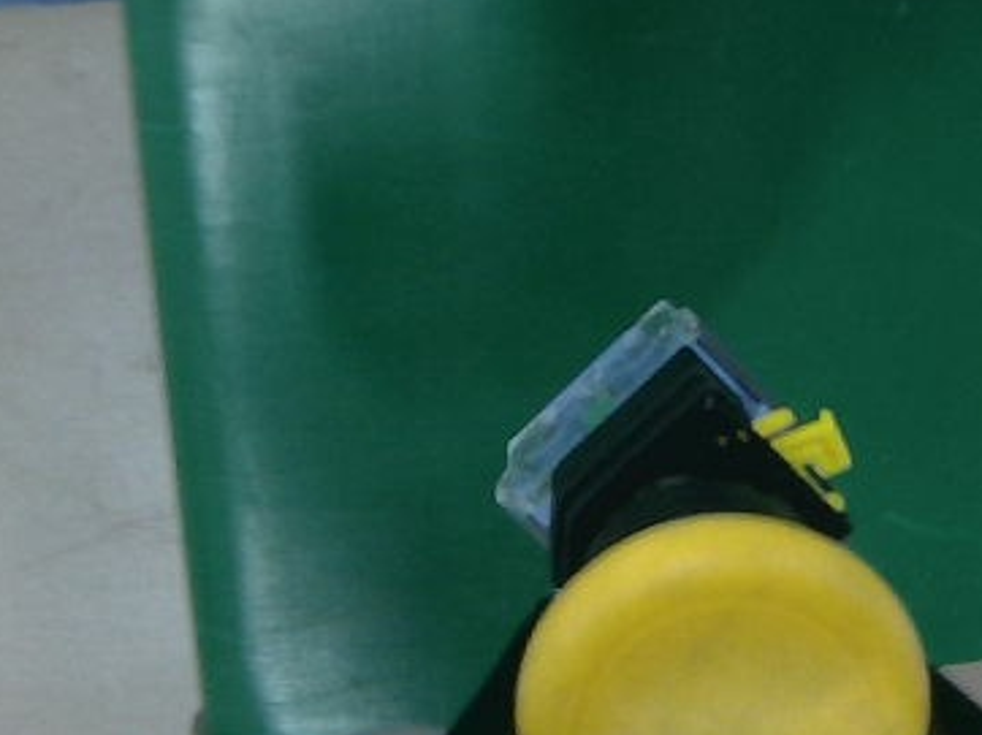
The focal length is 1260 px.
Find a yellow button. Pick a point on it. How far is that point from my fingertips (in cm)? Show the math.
Where the fingertips would meet: pixel (693, 659), depth ≈ 16.0 cm
Yellow button: pixel (725, 692), depth ≈ 11.6 cm
Ahead = object depth - fingertip depth = 11.6 - 16.0 = -4.4 cm
Right of the fingertips ≈ 0.0 cm
Down from the fingertips ≈ -1.3 cm
Distance = sqrt(ahead^2 + right^2 + down^2) = sqrt((-4.4)^2 + 0.0^2 + (-1.3)^2) = 4.6 cm
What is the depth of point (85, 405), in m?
0.280
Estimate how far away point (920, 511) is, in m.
0.236
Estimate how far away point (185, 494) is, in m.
0.216
